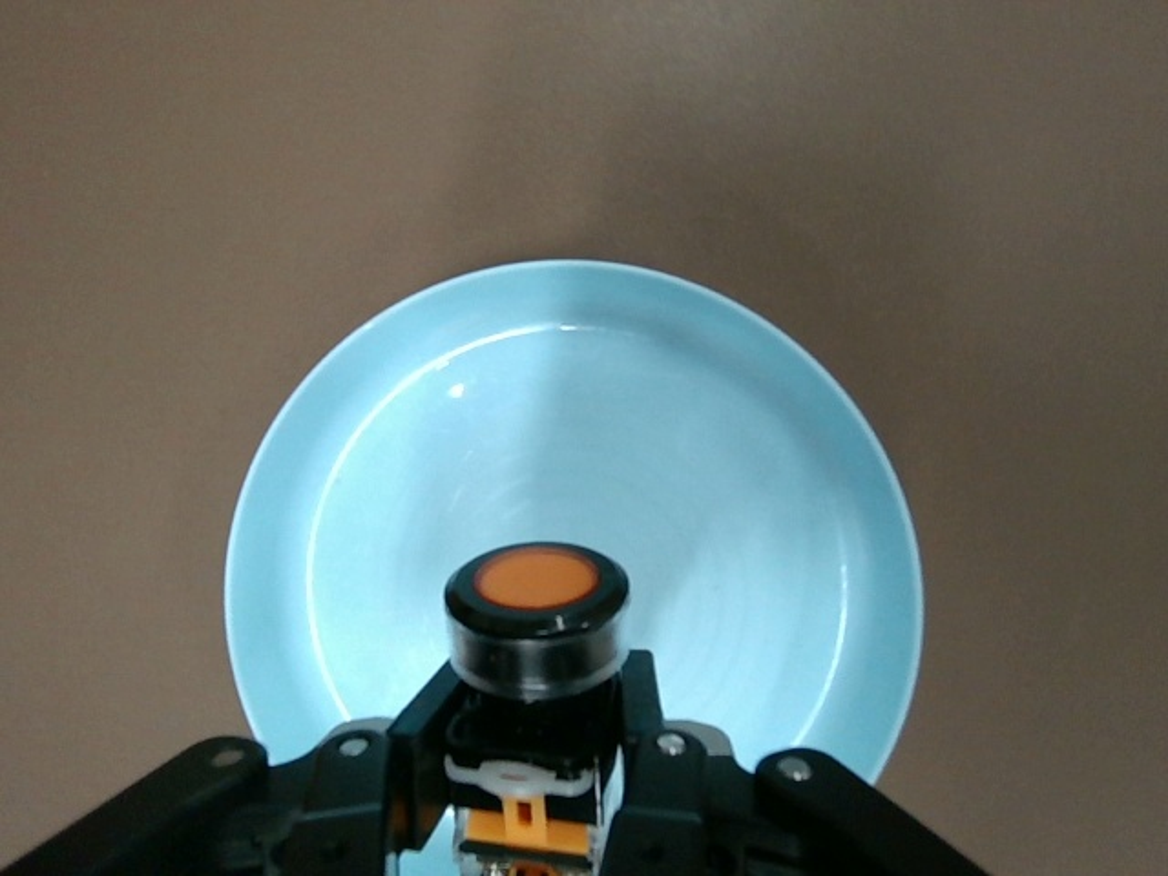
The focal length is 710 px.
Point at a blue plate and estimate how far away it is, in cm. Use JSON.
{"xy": [610, 409], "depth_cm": 19.6}
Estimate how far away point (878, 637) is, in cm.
19.0
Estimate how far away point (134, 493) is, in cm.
21.2
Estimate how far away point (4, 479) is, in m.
0.21
